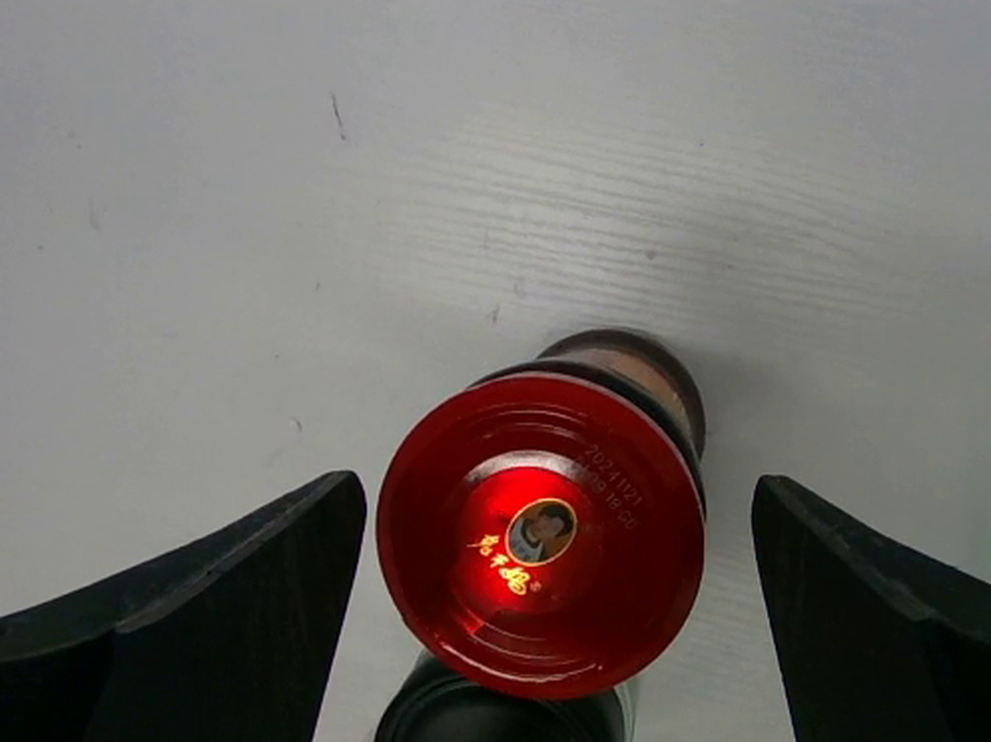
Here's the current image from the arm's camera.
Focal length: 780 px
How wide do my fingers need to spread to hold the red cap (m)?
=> 0.063 metres
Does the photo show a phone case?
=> No
